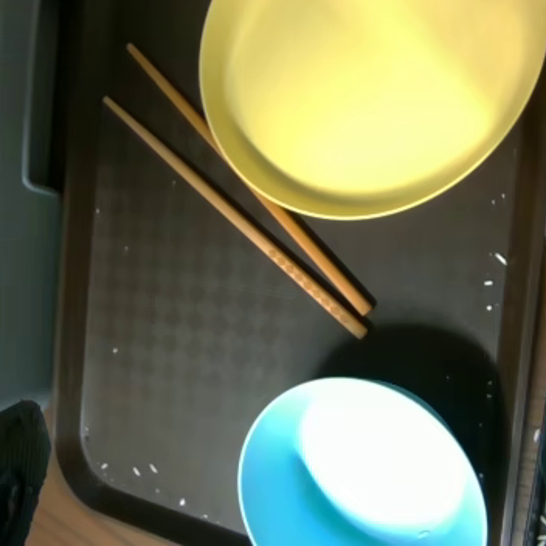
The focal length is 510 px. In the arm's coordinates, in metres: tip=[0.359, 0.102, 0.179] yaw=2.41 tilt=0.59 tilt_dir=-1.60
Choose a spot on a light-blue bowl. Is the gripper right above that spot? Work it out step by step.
Light-blue bowl: at (309, 506)
Spot straight below the gripper: (429, 335)
Offset right in the picture: about -0.063 m
Offset up in the picture: about -0.098 m
Picture right, in the arm's axes = (cos(yaw), sin(yaw)) = (cos(2.41), sin(2.41)) = (-0.744, 0.668)
Picture up, in the arm's axes = (-sin(yaw), cos(yaw)) = (-0.668, -0.744)
Move = offset right * picture right + offset up * picture up = -0.063 * (-0.744, 0.668) + (-0.098) * (-0.668, -0.744) = (0.112, 0.031) m
Target = tip + move = (0.359, 0.102) + (0.112, 0.031) = (0.471, 0.133) m
Distance to move = sqrt(0.112^2 + 0.031^2) = 0.116 m
Lined up (within 0.02 m)? 0.116 >= 0.02, so no
